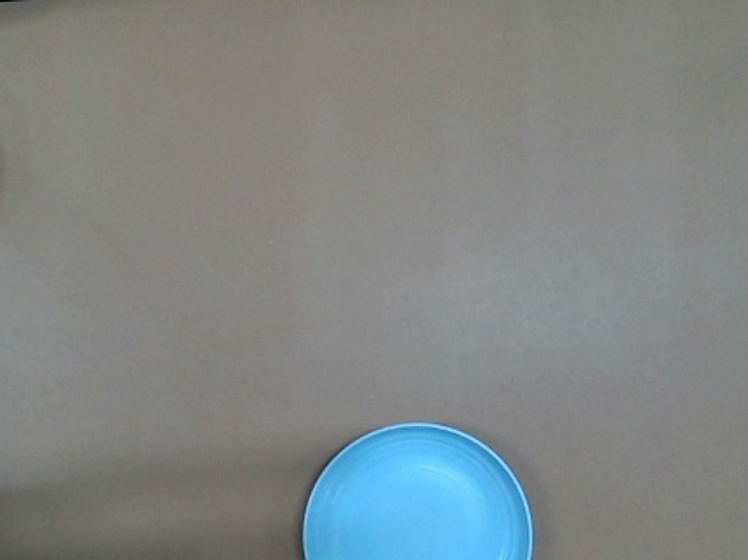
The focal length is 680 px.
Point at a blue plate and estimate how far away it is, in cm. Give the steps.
Location: (418, 527)
Edge pixels: (303, 537), (531, 537)
Size in pixels = 531 − 303 = 228 px
Real size ≈ 19.7 cm
Depth = focal length × real size / size in pixels = 680 × 19.7 / 228 = 58.8 cm
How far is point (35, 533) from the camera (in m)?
0.62
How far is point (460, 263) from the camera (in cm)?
59.5
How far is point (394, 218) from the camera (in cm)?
59.7
